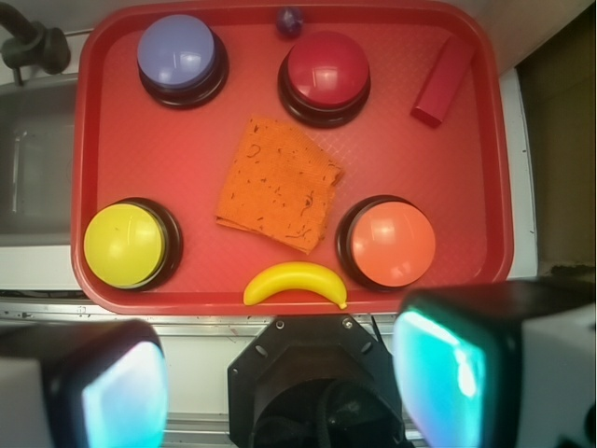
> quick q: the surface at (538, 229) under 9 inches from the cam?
no
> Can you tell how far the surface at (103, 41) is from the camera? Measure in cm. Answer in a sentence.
The range from the camera to the surface at (103, 41) is 29 centimeters.
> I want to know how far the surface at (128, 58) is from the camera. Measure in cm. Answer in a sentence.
The depth of the surface at (128, 58) is 30 centimeters.
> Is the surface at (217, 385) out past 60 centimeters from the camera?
no
